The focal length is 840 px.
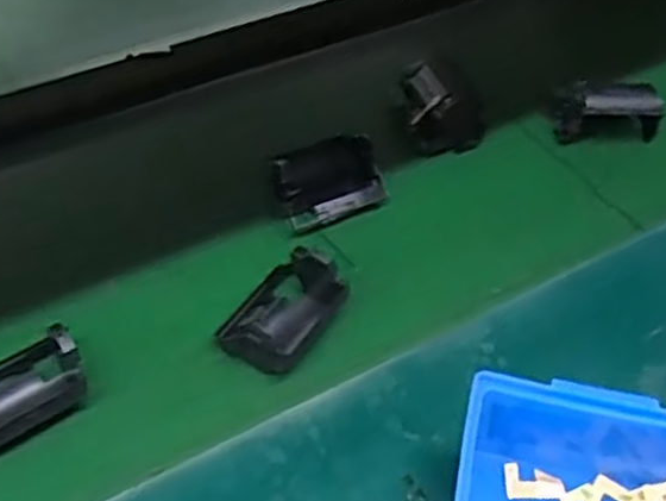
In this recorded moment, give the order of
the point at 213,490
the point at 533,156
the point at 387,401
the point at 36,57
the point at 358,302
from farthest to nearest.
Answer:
the point at 36,57, the point at 533,156, the point at 358,302, the point at 387,401, the point at 213,490

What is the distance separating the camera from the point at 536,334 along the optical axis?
1.606ft

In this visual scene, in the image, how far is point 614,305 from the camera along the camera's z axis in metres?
0.505

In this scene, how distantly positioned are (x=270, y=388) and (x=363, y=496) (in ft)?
0.268

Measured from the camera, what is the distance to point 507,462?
1.400ft

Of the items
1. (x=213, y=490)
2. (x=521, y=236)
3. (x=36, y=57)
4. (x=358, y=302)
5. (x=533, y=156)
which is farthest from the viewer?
(x=36, y=57)

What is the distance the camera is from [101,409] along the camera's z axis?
459 mm

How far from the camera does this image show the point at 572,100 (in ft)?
2.060

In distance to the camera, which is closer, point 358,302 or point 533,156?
point 358,302

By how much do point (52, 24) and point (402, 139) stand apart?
328mm

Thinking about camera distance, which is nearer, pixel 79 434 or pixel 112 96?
pixel 79 434

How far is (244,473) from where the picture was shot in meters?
0.418

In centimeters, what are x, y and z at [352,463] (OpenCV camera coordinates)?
(1.0, 10.8, 42.9)

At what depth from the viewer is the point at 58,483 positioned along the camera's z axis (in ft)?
1.412

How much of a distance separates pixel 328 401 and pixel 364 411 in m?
0.020

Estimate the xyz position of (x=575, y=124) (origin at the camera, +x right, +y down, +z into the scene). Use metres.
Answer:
(0.181, -0.094, 0.632)

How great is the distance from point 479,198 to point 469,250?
0.168ft

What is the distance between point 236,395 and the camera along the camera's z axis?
462 mm

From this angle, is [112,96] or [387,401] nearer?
[387,401]

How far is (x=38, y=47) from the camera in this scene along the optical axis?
699mm

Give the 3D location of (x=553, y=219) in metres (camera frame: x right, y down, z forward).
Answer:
(0.150, -0.021, 0.575)

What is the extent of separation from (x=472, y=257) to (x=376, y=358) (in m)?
0.114

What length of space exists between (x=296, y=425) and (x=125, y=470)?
0.299 feet
